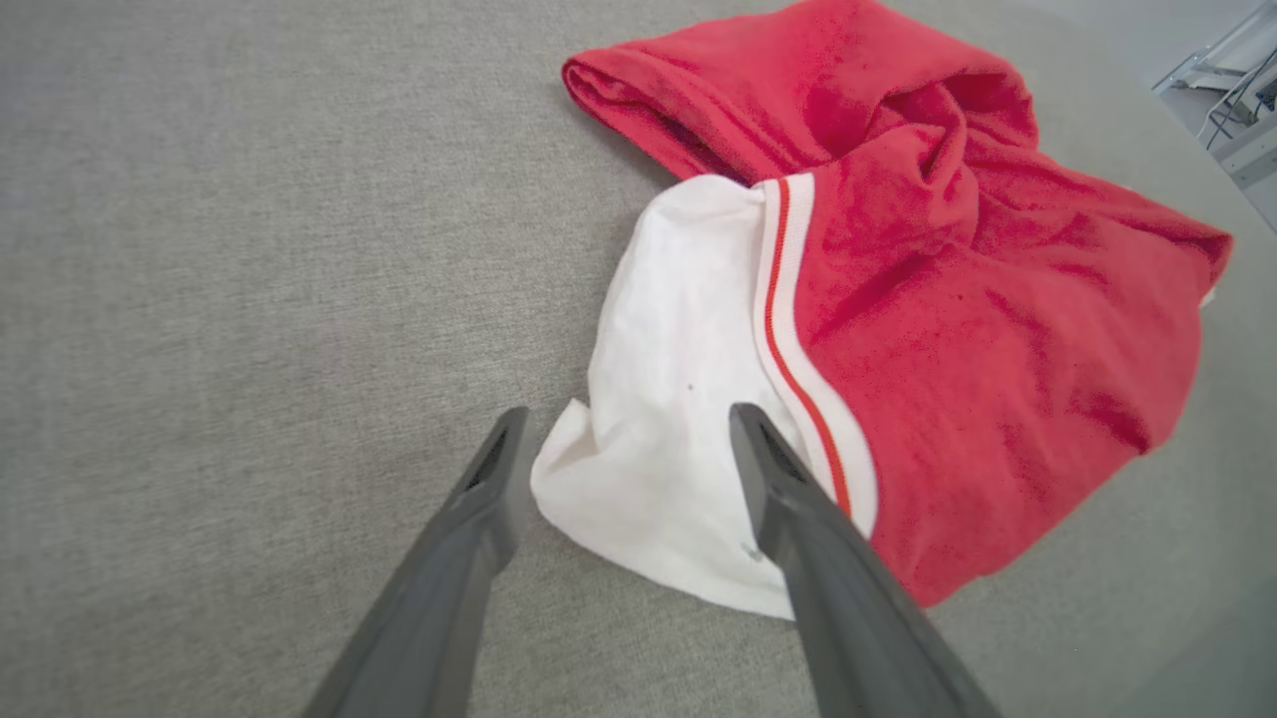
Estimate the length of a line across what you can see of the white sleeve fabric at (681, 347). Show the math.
Physical size ≈ 12.1 cm
Edge pixels: (658, 582), (698, 176)
Apparent size = √((698 − 658)² + (582 − 176)²) = 408 px
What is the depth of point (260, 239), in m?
0.153
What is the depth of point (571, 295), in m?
0.166
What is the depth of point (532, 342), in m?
0.157
